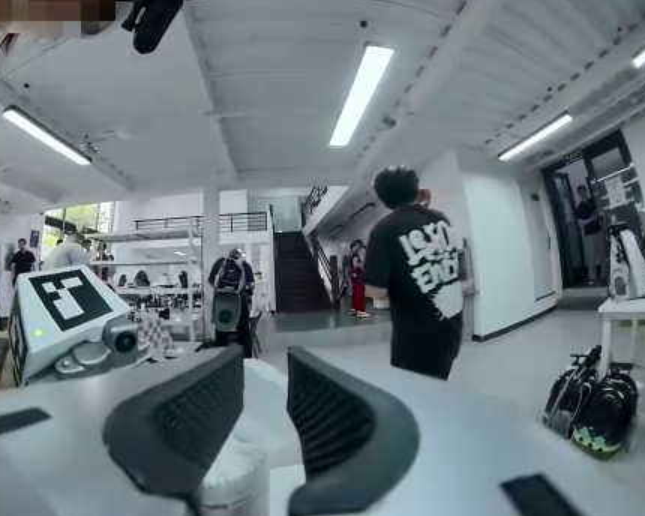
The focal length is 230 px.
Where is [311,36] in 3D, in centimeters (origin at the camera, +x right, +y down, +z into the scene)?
(0.7, -163.9, 127.1)

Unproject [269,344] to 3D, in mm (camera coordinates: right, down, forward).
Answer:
(-755, 1303, 3265)

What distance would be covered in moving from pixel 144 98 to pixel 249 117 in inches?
43.23

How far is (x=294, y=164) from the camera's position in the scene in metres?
3.298

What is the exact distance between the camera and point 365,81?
137.3 cm

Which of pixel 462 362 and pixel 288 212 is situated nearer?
pixel 462 362

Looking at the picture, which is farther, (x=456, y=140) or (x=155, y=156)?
(x=456, y=140)

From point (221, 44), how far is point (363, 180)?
9.690 ft

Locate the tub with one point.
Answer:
(233, 500)

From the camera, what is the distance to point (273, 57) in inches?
55.14

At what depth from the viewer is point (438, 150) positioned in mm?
3286

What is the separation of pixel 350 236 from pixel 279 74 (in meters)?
3.832

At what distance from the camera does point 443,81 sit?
1.648 metres

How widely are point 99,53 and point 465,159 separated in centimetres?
447.8

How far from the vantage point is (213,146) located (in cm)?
241.6

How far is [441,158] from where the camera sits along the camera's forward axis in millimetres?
3347

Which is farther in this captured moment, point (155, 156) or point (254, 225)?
point (254, 225)

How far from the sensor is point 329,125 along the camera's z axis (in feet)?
8.080
